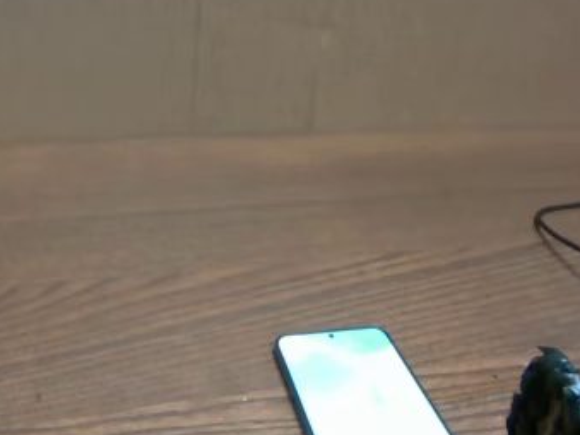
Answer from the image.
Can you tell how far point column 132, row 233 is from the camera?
44.6 cm
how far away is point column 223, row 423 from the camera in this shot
30.1 cm
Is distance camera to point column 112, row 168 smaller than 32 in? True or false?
true
